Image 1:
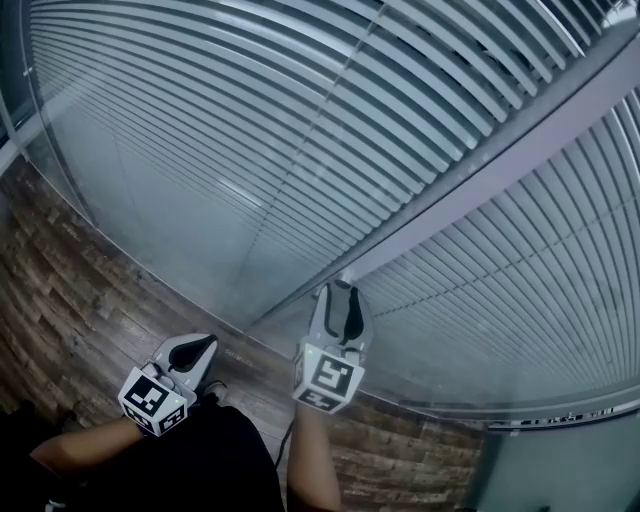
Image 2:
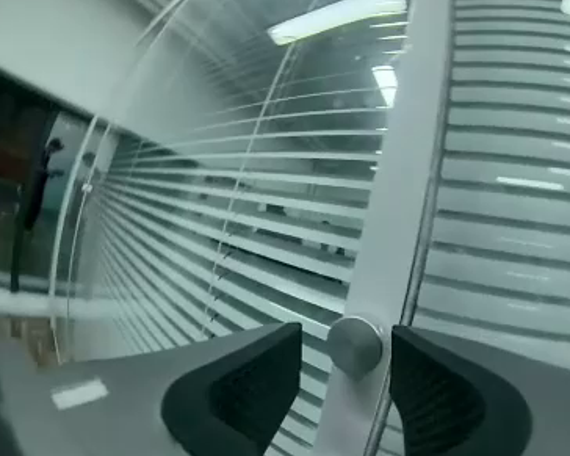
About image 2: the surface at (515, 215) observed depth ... 10.4 cm
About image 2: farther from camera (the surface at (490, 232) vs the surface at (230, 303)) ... the surface at (230, 303)
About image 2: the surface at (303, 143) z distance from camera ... 24.5 cm
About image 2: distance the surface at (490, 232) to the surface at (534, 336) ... 7.4 cm
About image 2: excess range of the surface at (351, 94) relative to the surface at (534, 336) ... 13.5 cm
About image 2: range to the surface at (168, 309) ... 34.6 cm
